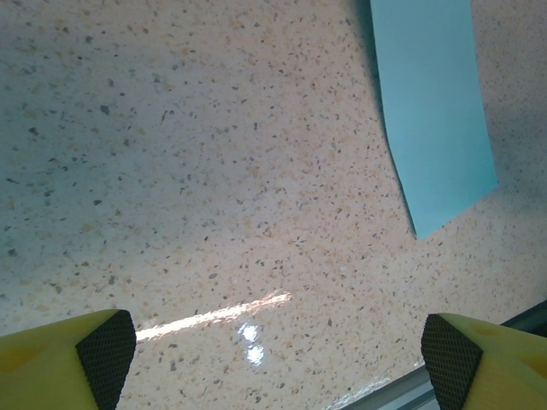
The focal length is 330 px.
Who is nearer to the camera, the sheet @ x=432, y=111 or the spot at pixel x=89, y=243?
The spot at pixel x=89, y=243, by the look of it.
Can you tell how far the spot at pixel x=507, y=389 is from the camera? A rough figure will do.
That's 0.06 meters.
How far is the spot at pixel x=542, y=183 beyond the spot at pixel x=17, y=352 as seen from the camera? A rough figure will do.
by 0.29 meters
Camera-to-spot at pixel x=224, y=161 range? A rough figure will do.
Somewhere near 0.17 meters.
